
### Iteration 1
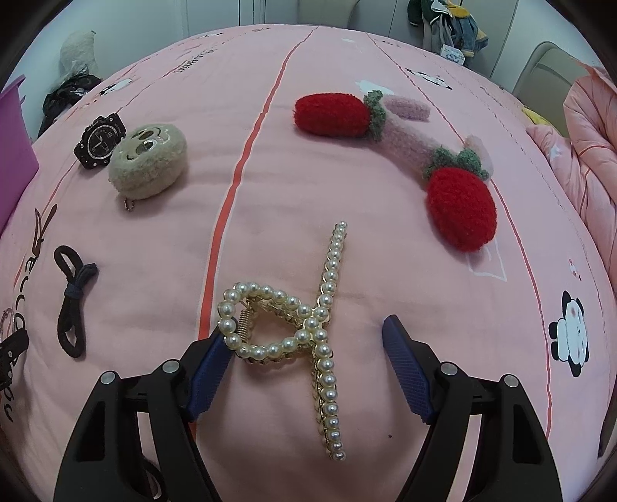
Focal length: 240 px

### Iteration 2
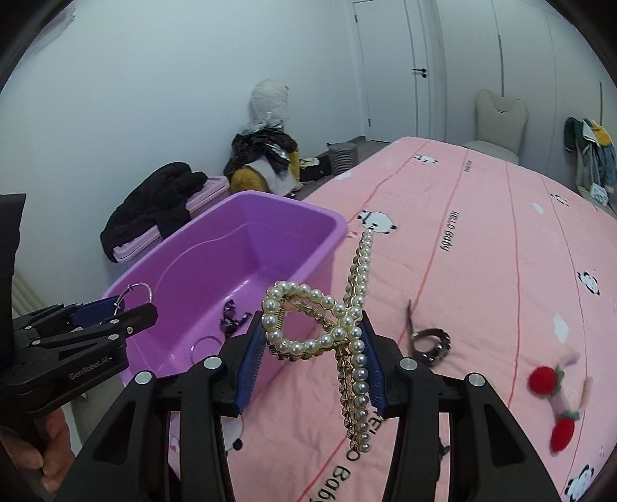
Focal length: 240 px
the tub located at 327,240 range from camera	31.0 cm
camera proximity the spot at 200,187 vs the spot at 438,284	the spot at 438,284
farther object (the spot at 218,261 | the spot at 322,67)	the spot at 322,67
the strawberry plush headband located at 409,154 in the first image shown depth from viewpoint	16.4 cm
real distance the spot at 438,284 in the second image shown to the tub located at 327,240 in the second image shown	29.6 cm
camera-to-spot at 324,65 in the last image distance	180.5 cm
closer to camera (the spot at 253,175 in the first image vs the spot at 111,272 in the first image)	the spot at 111,272 in the first image
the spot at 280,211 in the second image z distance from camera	41.4 cm
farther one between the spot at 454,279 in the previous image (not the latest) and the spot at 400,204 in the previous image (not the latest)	the spot at 400,204 in the previous image (not the latest)
